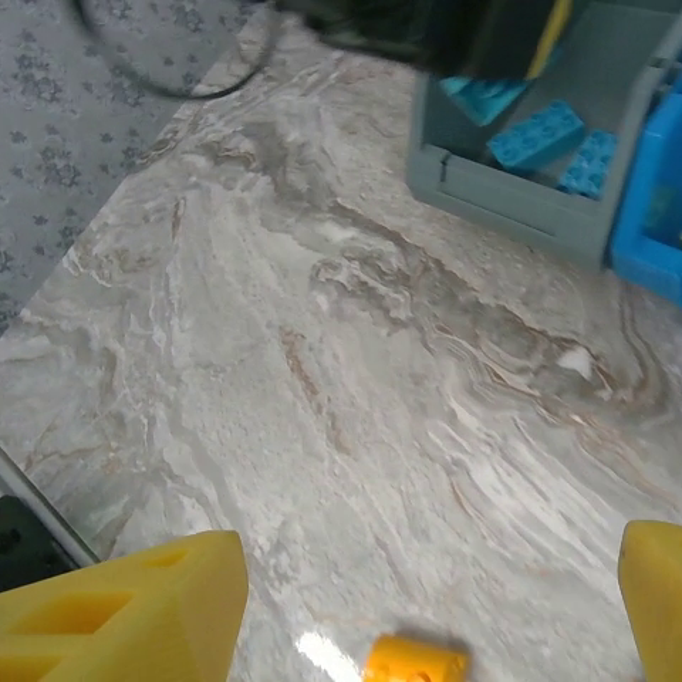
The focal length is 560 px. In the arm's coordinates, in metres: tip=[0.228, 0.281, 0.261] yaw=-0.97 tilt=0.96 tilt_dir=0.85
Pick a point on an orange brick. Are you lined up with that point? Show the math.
Orange brick: at (412, 661)
Spot straight below the gripper: (585, 598)
Error right in the image ≈ -0.090 m
Error up in the image ≈ -0.028 m
Image right, in the arm's axes = (cos(yaw), sin(yaw)) = (cos(-0.97), sin(-0.97)) = (0.565, -0.825)
Image up, in the arm's axes = (-sin(yaw), cos(yaw)) = (0.825, 0.565)
Move = error right * image right + error up * image up = -0.090 * (0.565, -0.825) + (-0.028) * (0.825, 0.565) = (-0.074, 0.058) m
New position = tip + move = (0.228, 0.281) + (-0.074, 0.058) = (0.154, 0.339) m
Distance to move = sqrt((-0.074)^2 + 0.058^2) = 0.094 m
Lined up (within 0.02 m)? 0.094 >= 0.02, so no
